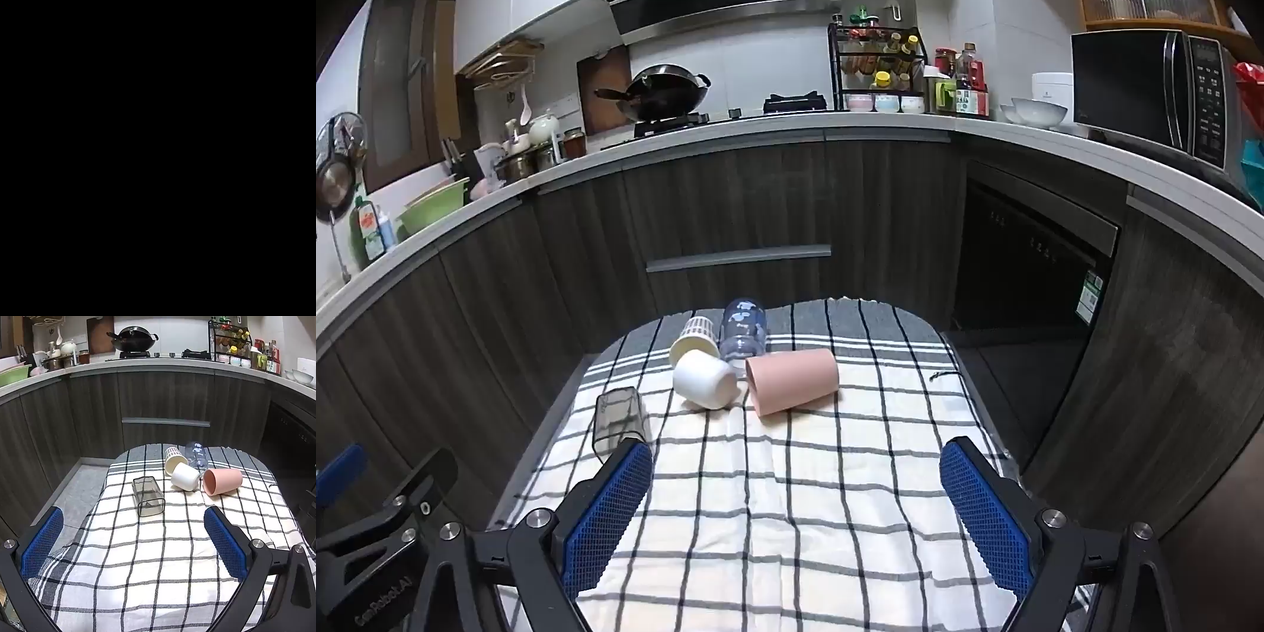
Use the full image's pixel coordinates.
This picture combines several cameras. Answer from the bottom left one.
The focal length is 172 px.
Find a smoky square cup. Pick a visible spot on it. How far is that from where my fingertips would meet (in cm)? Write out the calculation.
Where the fingertips would meet: at (133, 503), depth: about 13.1 cm
Smoky square cup: at (148, 500), depth: about 37.0 cm
Ahead = object depth - fingertip depth = 37.0 - 13.1 = 23.9 cm
Right of the fingertips: about 3.3 cm
Down from the fingertips: about 5.6 cm
Total distance = sqrt(ahead^2 + right^2 + down^2) = sqrt(23.9^2 + 3.3^2 + 5.6^2) = 24.8 cm
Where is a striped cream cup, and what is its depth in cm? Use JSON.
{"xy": [175, 459], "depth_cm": 49.1}
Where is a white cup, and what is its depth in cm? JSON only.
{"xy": [185, 476], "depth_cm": 43.1}
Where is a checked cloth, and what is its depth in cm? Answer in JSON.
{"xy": [149, 548], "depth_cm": 31.7}
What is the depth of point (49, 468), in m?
0.975
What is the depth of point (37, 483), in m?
0.858
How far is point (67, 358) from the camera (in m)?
1.282
